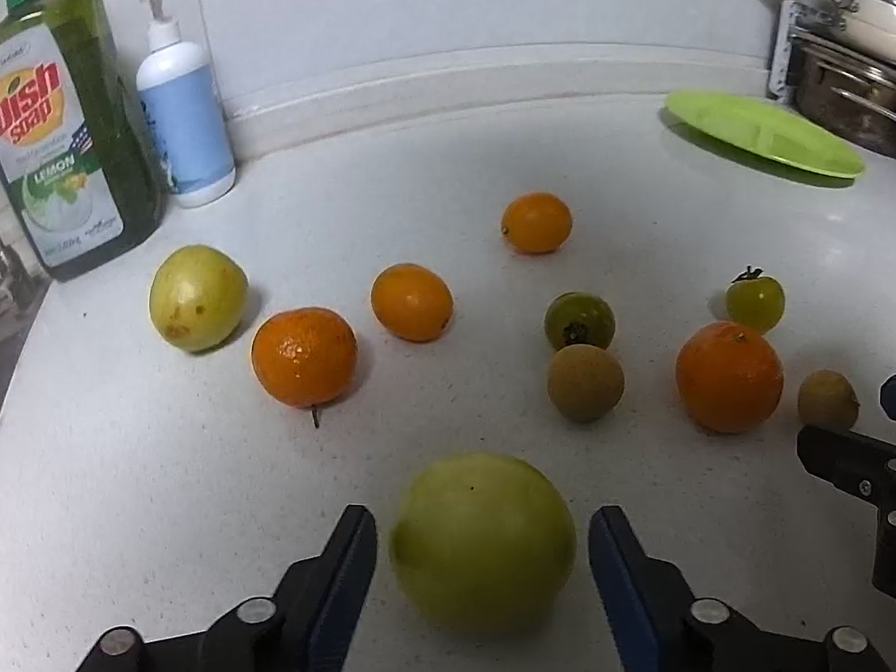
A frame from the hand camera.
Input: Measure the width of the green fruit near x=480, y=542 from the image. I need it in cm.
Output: around 4.3 centimetres
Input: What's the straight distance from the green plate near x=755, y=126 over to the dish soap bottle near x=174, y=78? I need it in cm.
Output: around 55.6 centimetres
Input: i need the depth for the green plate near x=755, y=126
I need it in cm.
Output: around 43.4 centimetres
